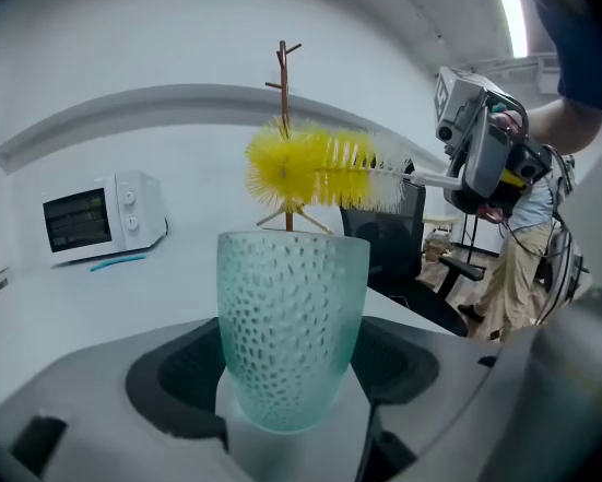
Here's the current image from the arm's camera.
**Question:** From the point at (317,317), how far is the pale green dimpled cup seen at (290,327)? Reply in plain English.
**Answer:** Taking depth into account, the point at (317,317) and the pale green dimpled cup seen at (290,327) are 1.1 cm apart.

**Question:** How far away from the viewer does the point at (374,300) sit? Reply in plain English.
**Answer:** The point at (374,300) has a depth from the camera of 21.1 cm.

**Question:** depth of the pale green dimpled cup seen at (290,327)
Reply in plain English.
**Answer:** In camera coordinates, the pale green dimpled cup seen at (290,327) has a depth of 5.7 cm.

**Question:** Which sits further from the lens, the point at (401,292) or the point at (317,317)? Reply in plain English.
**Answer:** Comparing the point at (401,292) and the point at (317,317), the more distant object is the point at (401,292).

